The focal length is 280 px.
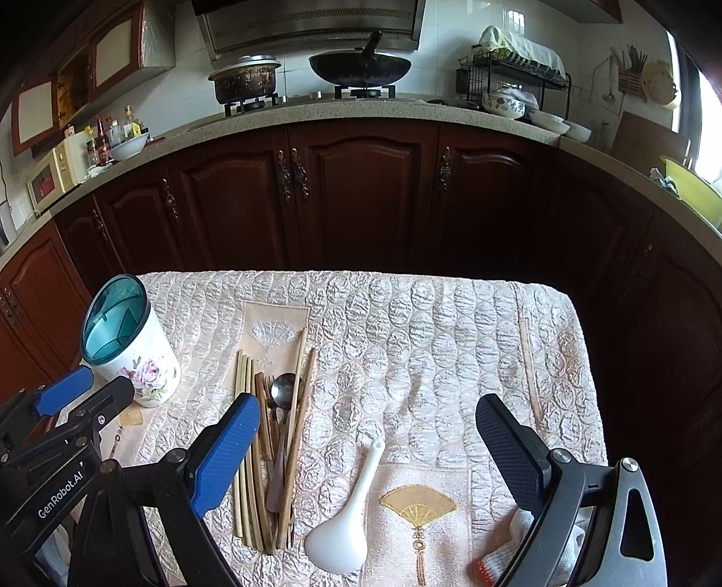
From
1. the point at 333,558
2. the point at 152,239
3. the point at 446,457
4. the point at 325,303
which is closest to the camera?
the point at 333,558

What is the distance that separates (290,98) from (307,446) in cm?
127.7

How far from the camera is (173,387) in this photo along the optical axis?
1.003ft

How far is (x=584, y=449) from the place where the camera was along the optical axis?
0.213m

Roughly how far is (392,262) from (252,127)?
599 millimetres

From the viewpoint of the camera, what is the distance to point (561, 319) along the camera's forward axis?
32.8 cm

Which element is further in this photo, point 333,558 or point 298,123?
point 298,123

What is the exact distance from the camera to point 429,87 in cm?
87.4

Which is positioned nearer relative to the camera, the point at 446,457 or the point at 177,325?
the point at 446,457

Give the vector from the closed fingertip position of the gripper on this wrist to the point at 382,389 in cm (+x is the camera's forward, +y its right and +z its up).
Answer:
(18.3, 2.0, -4.1)

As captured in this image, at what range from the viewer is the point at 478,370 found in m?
0.318

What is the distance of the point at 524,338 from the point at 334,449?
0.270 metres

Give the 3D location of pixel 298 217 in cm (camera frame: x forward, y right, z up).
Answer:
(77.1, -19.6, 30.8)

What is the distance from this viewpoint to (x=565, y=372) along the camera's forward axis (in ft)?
0.922

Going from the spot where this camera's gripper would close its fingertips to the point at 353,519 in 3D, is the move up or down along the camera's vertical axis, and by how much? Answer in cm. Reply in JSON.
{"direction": "down", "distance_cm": 14.5}

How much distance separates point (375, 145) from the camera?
629mm

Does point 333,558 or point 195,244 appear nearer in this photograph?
point 333,558

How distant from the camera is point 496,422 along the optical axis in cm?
8.9

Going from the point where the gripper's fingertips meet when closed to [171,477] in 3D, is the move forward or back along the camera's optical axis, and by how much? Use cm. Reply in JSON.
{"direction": "back", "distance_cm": 7.3}

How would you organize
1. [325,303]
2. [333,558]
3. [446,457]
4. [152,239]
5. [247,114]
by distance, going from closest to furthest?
1. [333,558]
2. [446,457]
3. [325,303]
4. [247,114]
5. [152,239]

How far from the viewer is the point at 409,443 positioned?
0.263m

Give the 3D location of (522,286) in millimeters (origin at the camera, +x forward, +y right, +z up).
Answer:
(358, 232, 51)

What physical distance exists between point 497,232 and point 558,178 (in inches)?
11.40

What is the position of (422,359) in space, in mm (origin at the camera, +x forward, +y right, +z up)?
(333, 71, -46)

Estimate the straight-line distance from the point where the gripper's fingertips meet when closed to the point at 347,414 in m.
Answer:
0.175

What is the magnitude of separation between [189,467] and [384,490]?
214mm

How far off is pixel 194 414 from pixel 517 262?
1.028 metres
